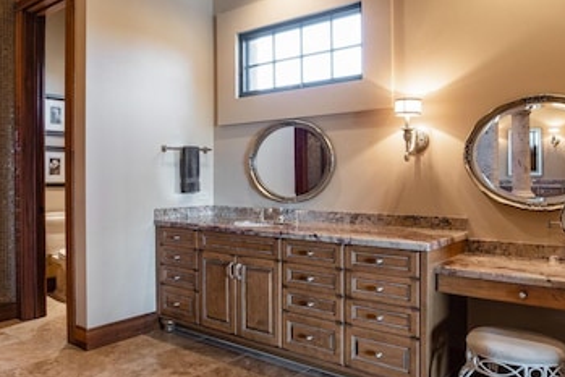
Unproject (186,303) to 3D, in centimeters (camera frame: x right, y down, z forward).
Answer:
(-75, 88, 379)

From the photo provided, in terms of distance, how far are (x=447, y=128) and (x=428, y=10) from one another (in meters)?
0.80

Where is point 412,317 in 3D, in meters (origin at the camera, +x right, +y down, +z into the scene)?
(0.67, 0.68, 2.78)

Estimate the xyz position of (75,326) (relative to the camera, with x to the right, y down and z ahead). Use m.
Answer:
(-1.54, 1.02, 3.54)

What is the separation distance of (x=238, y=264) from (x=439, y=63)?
6.26ft

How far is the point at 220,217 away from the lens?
4277 mm

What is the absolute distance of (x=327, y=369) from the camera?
313cm

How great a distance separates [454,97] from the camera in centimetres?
333

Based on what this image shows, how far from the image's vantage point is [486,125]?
10.5 feet

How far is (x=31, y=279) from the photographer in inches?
162

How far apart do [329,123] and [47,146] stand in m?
3.37

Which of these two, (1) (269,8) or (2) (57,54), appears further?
(2) (57,54)

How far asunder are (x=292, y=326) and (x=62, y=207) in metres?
3.53

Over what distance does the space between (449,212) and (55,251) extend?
403 centimetres

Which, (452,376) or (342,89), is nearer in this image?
(452,376)

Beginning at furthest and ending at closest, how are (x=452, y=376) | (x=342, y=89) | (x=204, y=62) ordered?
(x=204, y=62), (x=342, y=89), (x=452, y=376)

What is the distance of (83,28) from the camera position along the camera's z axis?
3.41m

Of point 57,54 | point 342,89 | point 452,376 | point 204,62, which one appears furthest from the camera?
point 57,54

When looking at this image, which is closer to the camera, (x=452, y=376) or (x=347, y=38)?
(x=452, y=376)

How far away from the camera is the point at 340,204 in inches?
150

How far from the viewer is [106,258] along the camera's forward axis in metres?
3.57

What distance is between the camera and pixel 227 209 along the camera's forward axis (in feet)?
14.5

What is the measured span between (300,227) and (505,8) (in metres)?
1.87
